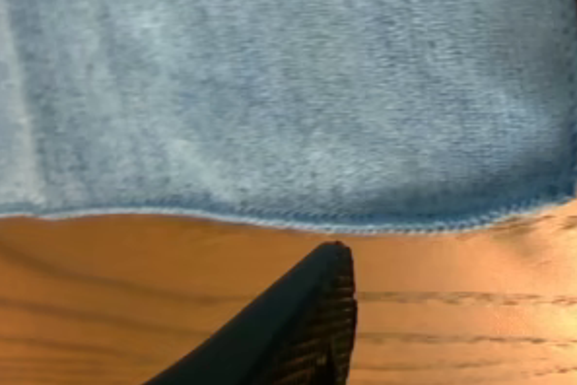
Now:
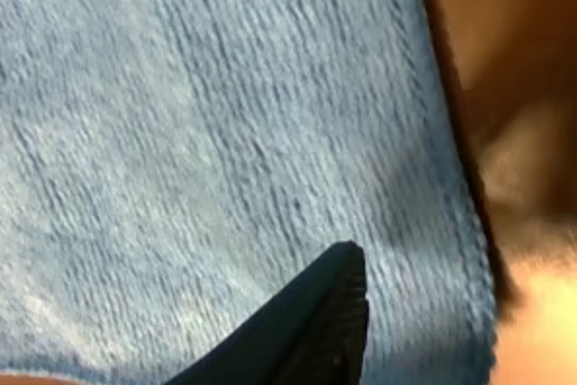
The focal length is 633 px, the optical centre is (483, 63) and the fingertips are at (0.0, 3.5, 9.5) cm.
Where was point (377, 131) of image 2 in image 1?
out of view
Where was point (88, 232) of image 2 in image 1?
[238, 78]
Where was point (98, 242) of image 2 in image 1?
[245, 87]
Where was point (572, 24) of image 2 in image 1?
out of view
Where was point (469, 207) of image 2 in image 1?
out of view
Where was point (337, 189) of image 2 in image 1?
[469, 30]
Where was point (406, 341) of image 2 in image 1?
[512, 162]
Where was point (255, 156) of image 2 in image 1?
[402, 1]
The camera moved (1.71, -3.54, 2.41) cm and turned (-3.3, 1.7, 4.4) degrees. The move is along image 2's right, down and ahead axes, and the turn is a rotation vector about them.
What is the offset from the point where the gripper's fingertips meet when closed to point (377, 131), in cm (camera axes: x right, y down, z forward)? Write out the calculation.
Match in image 1: out of view, so can't triangulate
Depth by eye ≈ 9.9 cm
Right of the camera = (x - centre x) · depth / focal length = (377 - 483) · 9.9 / 633 = -1.7 cm
Down from the camera = (y - centre y) · depth / focal length = (131 - 63) · 9.9 / 633 = 1.1 cm
Offset = (right, down, depth) - fingertips = (-1.7, 1.1, 9.9) - (0.0, 3.5, 9.5) = (-1.7, -2.4, 0.4) cm
Is that point where the fingertips would close? no
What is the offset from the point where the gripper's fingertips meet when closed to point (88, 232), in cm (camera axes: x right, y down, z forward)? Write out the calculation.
Match in image 1: (238, 78)
Lens distortion: small
With the camera's turn undone = (238, 78) rotated by (3.3, -1.7, -4.4) degrees = (217, 61)
Parallax in y = 61 - 232 = -171 px
Pixels from centre = 61 - 63 = -2 px
Depth = (focal length · move down - pixels from centre · move ahead) / parallax = (633 · (-3.54) - (-2) · 2.41) / (-171) = (-2240.82 - (-4.82)) / (-171) = -2236 / (-171) = 13.1 cm
Right of the camera = (x - centre x) · depth / focal length = (88 - 483) · 13.1 / 633 = -8.2 cm
Down from the camera = (y - centre y) · depth / focal length = (232 - 63) · 13.1 / 633 = 3.5 cm
Offset = (right, down, depth) - fingertips = (-8.2, 3.5, 13.1) - (0.0, 3.5, 9.5) = (-8.2, 0.0, 3.6) cm
Is that point where the fingertips would close? no
